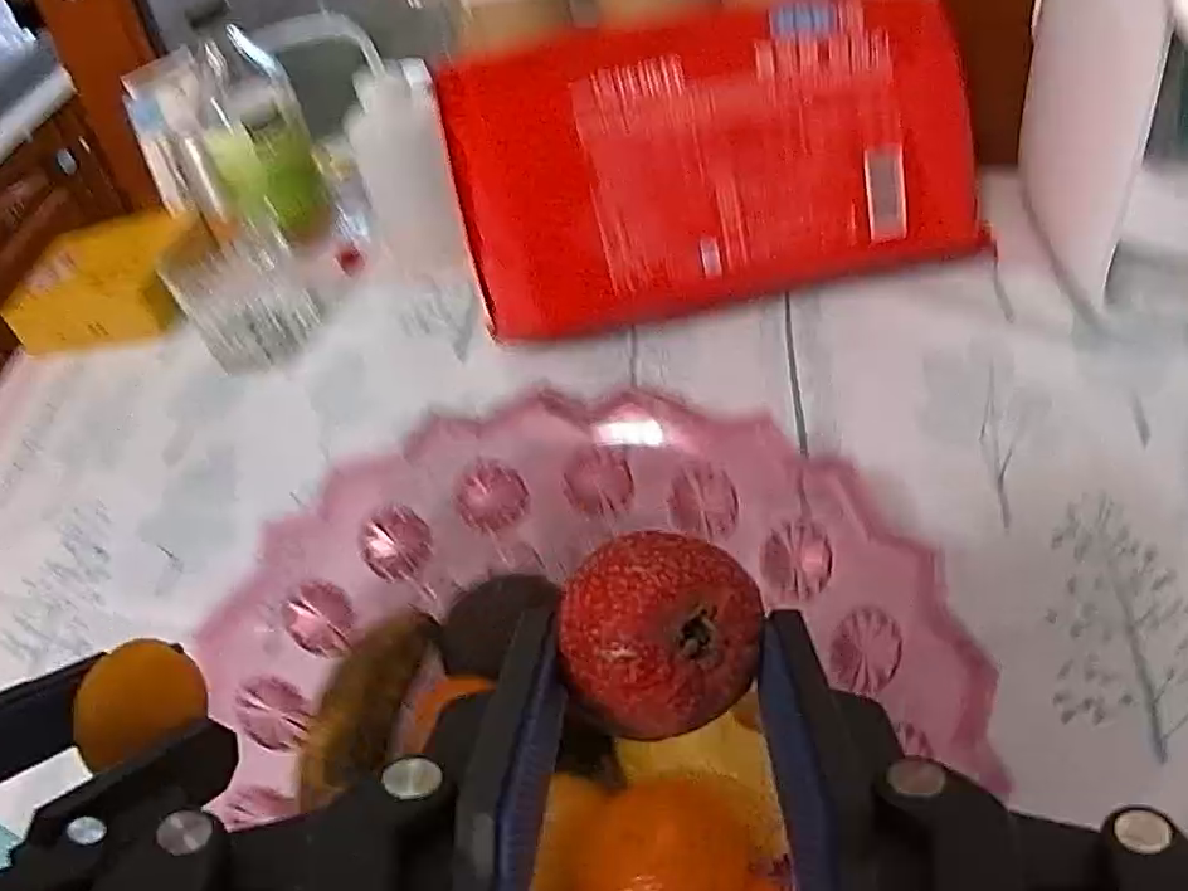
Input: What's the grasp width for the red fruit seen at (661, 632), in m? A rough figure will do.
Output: Around 0.03 meters across.
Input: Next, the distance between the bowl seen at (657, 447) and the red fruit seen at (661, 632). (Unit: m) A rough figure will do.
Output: The distance is about 0.19 meters.
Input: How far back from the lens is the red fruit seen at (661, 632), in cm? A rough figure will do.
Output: Roughly 11 centimeters.
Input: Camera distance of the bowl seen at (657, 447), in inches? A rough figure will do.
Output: Roughly 12 inches.
